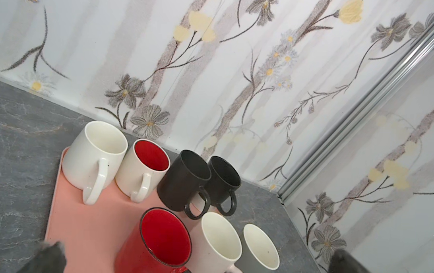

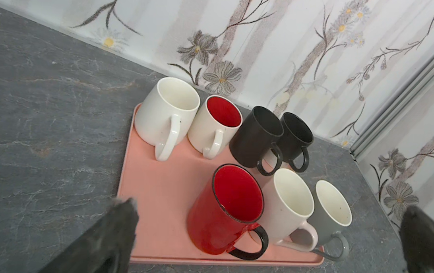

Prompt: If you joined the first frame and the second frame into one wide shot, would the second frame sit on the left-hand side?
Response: yes

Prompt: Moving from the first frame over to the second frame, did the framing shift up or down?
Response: down

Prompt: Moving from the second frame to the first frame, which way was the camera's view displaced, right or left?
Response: right

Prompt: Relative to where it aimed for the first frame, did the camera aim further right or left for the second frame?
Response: left

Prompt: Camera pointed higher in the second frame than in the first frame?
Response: no

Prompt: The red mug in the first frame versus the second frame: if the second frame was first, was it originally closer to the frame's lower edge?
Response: no

